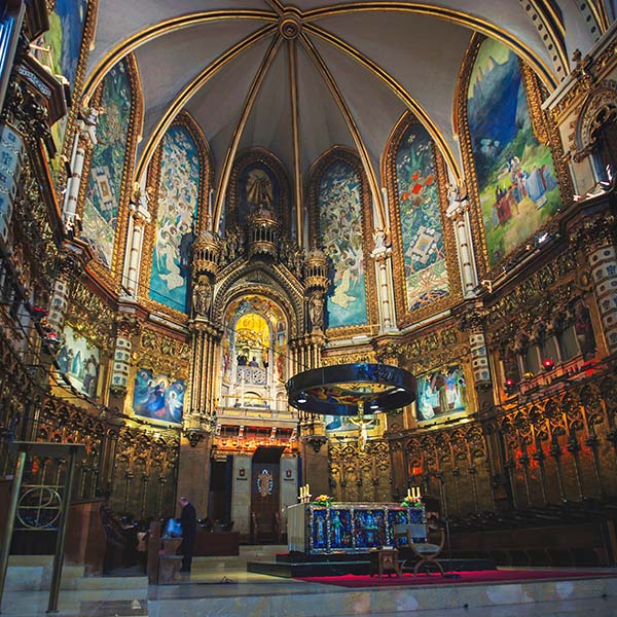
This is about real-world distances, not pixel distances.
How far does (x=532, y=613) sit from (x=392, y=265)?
1948 cm

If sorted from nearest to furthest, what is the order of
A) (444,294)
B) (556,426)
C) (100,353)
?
1. (556,426)
2. (100,353)
3. (444,294)

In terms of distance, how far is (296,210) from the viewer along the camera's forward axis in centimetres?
2809

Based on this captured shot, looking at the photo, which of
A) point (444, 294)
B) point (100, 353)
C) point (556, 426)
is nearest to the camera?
point (556, 426)

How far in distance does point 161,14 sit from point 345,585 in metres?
20.2

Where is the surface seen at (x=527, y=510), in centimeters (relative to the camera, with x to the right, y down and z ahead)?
(617, 571, 1565)

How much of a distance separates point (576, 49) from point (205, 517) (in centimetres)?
1957

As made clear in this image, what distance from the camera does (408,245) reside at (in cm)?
2486

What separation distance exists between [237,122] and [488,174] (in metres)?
12.2

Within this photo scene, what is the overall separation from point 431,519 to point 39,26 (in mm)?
16586

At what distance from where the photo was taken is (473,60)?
73.2ft

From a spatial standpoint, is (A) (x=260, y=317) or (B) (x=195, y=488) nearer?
(B) (x=195, y=488)

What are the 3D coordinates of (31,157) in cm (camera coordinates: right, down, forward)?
(-627, -341, 1254)

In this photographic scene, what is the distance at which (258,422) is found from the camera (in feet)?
74.4

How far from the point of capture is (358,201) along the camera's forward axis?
27.7 meters

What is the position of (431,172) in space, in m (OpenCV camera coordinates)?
(5.49, -6.09, 24.77)

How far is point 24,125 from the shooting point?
11727 mm

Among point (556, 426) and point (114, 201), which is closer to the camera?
point (556, 426)

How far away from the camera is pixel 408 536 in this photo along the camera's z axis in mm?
11055

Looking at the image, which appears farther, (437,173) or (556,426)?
(437,173)

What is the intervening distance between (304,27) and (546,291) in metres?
15.3

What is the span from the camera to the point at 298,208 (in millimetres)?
27516

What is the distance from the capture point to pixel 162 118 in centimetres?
2344
